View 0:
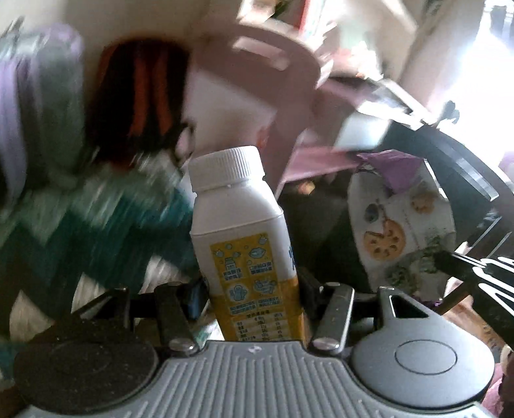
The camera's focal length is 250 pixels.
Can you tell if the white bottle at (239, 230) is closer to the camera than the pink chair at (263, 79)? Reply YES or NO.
YES.
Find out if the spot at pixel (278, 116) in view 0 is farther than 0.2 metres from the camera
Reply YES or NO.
YES.
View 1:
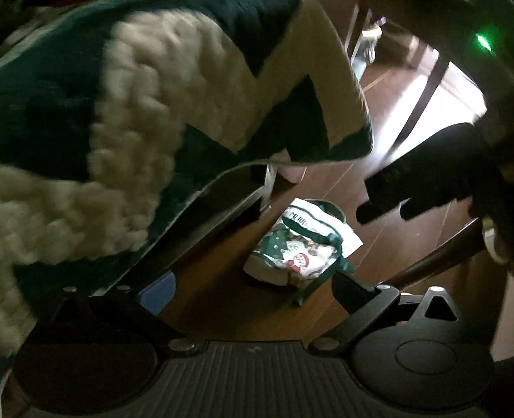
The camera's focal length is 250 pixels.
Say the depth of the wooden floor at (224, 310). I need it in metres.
0.376 metres.
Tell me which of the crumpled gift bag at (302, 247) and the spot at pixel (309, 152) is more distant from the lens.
The crumpled gift bag at (302, 247).
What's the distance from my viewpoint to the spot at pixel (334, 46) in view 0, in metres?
0.782 metres.
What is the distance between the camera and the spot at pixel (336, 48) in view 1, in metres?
0.189 metres.
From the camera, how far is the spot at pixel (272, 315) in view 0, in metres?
0.107 metres.
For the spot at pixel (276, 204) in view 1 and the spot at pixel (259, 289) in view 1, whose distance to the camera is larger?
The spot at pixel (276, 204) in view 1.
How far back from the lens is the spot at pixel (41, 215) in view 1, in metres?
0.088 metres.
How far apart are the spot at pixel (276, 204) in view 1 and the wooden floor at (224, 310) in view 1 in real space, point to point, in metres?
0.223 metres.
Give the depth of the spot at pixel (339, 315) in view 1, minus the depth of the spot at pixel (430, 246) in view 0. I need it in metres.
0.219 metres.
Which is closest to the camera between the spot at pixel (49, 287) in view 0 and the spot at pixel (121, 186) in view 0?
The spot at pixel (49, 287) in view 0.
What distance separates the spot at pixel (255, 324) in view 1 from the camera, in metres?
0.369 metres.
